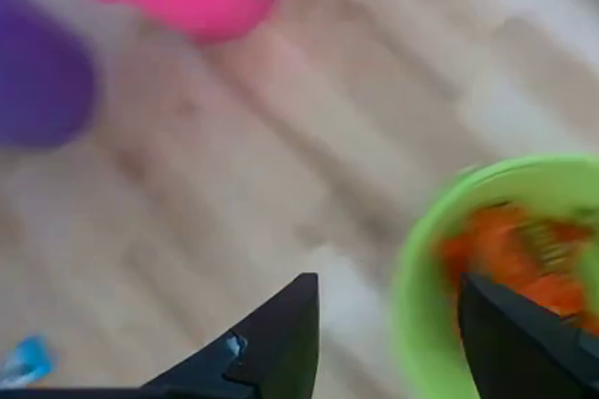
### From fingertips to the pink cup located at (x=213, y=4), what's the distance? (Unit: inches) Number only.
10.6

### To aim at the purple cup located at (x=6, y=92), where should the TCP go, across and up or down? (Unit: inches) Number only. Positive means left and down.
+9.3, -1.2

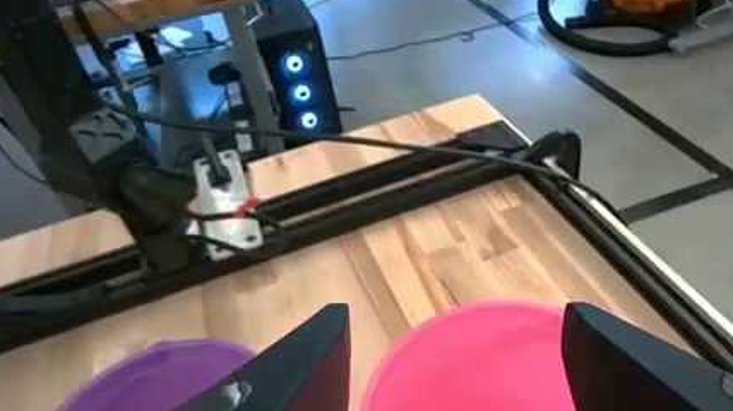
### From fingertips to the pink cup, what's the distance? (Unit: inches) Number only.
10.1

